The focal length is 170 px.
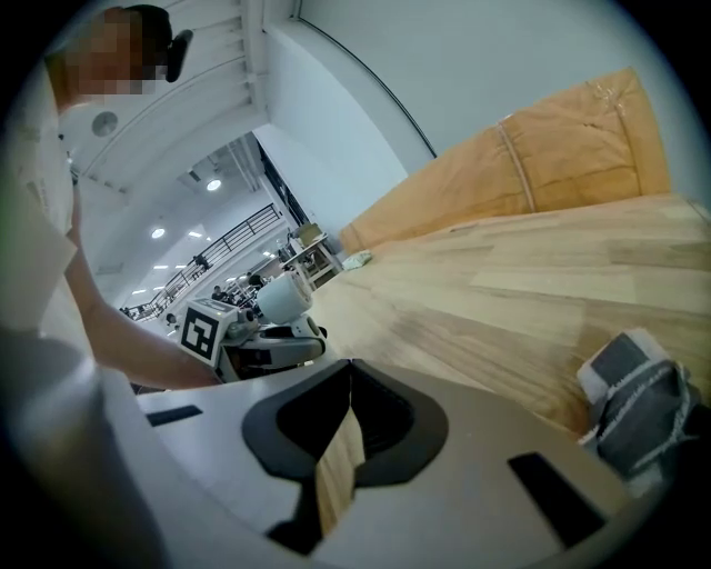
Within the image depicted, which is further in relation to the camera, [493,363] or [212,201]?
[212,201]

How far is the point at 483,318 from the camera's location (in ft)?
0.64

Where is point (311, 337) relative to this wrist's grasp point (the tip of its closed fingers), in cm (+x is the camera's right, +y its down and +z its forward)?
(-4.8, 2.1, 10.1)

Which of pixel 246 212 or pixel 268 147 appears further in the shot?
pixel 246 212

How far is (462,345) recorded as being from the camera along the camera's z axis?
18.6cm

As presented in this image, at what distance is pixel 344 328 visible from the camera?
410 mm

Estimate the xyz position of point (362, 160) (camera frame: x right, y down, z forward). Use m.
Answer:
(0.052, -0.700, 0.861)

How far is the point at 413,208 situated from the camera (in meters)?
0.73

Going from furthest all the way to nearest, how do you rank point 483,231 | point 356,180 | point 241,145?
1. point 241,145
2. point 356,180
3. point 483,231

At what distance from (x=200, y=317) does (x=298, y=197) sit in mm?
2849

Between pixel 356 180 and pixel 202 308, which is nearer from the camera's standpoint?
pixel 202 308

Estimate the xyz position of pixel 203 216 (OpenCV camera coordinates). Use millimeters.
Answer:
(-4900, -2098, 4214)

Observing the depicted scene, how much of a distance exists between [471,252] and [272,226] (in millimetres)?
5910

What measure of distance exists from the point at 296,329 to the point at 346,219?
150.3 centimetres

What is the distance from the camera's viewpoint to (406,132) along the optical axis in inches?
26.45

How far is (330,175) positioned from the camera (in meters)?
1.28

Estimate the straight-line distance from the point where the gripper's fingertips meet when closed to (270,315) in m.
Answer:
0.13

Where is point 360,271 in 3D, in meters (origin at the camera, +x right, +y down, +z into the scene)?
(0.033, -0.043, 0.832)

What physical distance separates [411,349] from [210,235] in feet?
21.60

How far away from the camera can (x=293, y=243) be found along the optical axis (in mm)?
1779

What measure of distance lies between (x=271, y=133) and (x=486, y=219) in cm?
261.6

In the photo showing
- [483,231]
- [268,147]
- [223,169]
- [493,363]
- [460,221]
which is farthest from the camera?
[223,169]

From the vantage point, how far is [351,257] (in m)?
0.97

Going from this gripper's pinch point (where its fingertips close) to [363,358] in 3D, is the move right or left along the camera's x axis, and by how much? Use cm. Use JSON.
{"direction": "right", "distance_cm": 2.4}

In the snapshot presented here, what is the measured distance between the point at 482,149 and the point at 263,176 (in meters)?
6.26

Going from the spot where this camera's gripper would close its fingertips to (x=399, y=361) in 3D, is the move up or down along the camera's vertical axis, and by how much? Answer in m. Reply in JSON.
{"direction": "down", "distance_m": 0.065}

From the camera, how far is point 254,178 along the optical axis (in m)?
4.68
